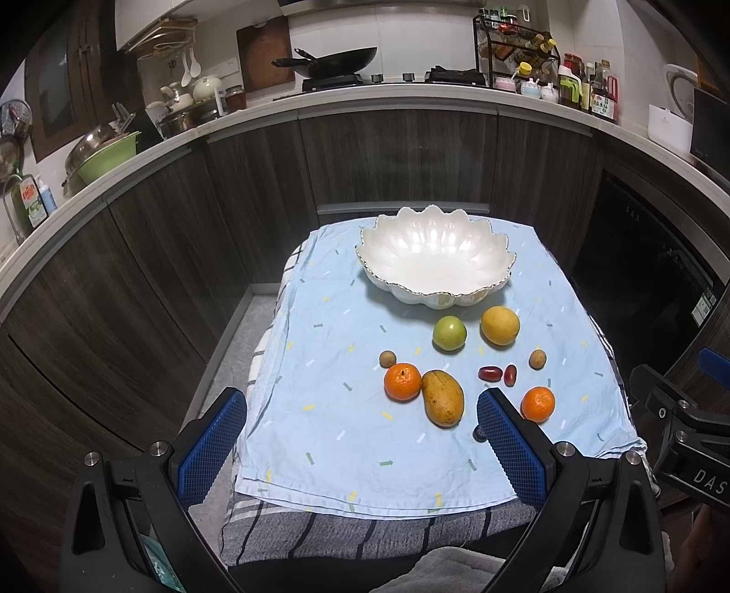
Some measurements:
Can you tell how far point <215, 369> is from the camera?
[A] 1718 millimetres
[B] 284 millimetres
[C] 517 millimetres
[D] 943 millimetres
D

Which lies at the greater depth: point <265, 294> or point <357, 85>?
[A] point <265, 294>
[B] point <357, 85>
A

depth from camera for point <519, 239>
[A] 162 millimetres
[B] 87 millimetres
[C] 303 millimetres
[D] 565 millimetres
D

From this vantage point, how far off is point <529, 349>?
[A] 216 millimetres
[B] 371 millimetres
B

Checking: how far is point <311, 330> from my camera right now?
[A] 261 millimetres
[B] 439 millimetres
B

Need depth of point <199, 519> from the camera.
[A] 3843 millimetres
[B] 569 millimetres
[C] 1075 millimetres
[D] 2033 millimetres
B

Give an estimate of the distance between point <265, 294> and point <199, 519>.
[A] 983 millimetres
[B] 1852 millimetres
A

